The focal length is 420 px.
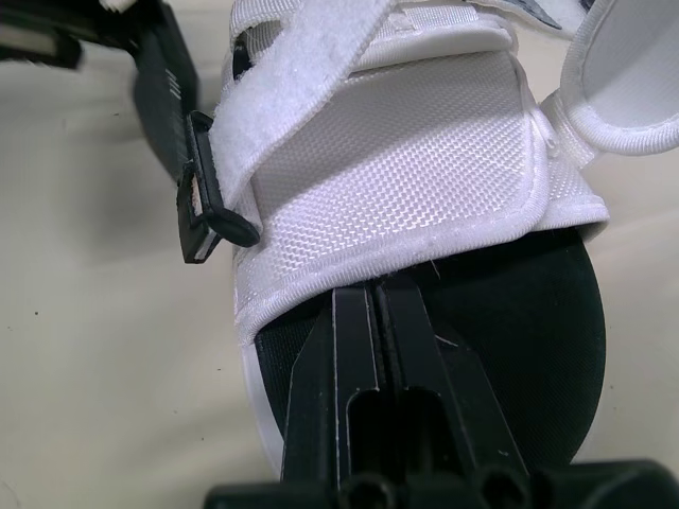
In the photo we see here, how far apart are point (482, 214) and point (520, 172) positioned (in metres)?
0.017

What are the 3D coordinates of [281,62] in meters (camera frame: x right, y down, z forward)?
(-0.012, -0.040, 0.084)

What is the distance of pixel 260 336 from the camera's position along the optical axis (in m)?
0.098

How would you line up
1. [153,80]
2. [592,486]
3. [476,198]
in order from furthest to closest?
[153,80] → [476,198] → [592,486]

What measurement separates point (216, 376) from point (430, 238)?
0.199 ft

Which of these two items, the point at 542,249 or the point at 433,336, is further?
the point at 542,249

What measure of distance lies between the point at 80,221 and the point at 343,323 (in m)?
0.109

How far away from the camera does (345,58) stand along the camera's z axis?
7.6cm

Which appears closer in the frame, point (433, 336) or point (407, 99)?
point (433, 336)

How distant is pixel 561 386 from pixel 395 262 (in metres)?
0.051

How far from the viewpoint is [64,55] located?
128 millimetres

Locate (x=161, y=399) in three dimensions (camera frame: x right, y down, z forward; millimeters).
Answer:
(-42, 34, 97)

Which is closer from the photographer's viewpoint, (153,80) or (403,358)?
(403,358)

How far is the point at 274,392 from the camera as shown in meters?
0.095

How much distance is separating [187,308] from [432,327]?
0.070 metres

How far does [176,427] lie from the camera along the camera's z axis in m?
0.093

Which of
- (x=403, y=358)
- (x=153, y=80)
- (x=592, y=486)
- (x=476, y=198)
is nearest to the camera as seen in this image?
(x=592, y=486)

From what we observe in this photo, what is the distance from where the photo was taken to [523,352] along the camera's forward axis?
0.322 ft

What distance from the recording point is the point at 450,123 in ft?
0.342

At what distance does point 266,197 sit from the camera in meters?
0.096

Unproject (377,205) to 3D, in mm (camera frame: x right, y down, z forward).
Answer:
(8, -11, 94)

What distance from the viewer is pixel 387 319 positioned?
0.237 feet
